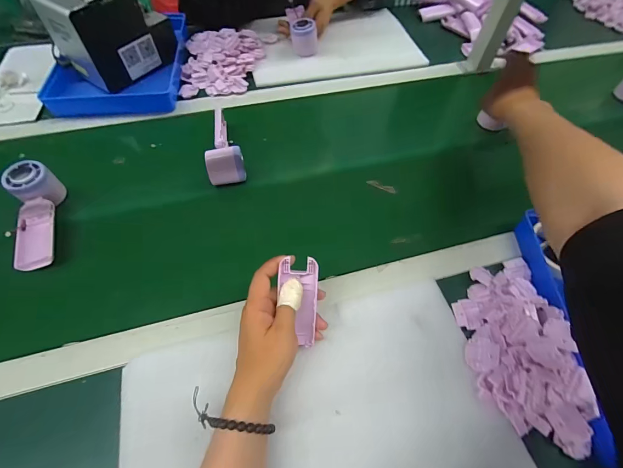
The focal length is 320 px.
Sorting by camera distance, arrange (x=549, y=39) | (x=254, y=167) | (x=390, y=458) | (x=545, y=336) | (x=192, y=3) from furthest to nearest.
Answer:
1. (x=549, y=39)
2. (x=192, y=3)
3. (x=254, y=167)
4. (x=545, y=336)
5. (x=390, y=458)

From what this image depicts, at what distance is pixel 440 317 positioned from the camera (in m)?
0.40

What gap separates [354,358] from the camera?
377 mm

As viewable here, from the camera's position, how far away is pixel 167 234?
56.4cm

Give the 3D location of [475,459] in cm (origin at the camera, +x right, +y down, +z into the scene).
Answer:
(16.7, 23.0, 32.4)

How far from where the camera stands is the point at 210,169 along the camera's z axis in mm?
494

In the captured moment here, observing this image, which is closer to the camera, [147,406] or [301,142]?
[147,406]

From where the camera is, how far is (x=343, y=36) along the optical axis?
0.76 metres

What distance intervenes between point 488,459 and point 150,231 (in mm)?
549

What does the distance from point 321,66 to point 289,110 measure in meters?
0.14

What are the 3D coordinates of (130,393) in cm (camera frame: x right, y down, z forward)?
(-19.6, 17.2, 35.0)

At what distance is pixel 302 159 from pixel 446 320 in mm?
460

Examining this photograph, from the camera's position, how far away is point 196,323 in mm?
413

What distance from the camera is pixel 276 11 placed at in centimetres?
84.4

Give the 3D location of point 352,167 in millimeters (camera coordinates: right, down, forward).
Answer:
(93, -153, 728)

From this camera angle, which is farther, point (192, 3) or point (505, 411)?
point (192, 3)

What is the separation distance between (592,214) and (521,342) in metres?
0.17

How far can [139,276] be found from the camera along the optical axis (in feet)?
1.67

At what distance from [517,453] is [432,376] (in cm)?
10.6

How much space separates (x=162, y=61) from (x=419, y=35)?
0.64 m

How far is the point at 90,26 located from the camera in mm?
551

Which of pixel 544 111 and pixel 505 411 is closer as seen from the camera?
pixel 505 411

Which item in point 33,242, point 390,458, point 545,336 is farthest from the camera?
point 33,242
